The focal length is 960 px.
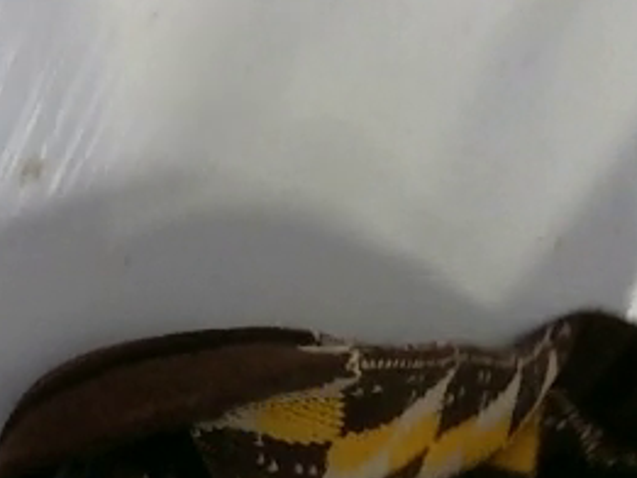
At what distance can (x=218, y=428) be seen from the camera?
15.1 centimetres

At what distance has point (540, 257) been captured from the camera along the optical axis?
0.690 ft

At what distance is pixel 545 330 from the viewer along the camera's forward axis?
22.3cm

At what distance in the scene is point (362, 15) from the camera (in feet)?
0.479

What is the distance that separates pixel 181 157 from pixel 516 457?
4.87 inches

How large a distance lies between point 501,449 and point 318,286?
0.079 m

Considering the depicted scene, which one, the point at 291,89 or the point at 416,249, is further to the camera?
the point at 416,249

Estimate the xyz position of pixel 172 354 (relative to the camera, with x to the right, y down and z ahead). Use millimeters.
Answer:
(-23, 18, 148)

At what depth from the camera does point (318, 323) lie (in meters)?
0.173

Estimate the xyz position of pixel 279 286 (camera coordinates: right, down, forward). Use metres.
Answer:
(-0.007, 0.008, 0.162)

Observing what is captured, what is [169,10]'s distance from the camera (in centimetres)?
12.4

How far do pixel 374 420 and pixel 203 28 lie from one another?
0.083 metres

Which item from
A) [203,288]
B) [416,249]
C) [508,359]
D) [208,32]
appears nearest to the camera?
[208,32]

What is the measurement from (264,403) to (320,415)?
0.58 inches

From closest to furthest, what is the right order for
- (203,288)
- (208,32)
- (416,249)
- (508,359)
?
(208,32) < (203,288) < (416,249) < (508,359)

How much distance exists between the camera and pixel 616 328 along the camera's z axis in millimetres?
239

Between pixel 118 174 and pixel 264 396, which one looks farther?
pixel 264 396

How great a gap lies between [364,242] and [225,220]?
0.033 metres

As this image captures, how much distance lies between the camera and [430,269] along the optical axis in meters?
0.187

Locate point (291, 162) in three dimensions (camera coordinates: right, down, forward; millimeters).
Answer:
(-5, -12, 151)

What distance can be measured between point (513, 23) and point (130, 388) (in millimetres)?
88

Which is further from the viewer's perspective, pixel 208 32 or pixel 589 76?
pixel 589 76

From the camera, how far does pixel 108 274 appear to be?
0.449ft
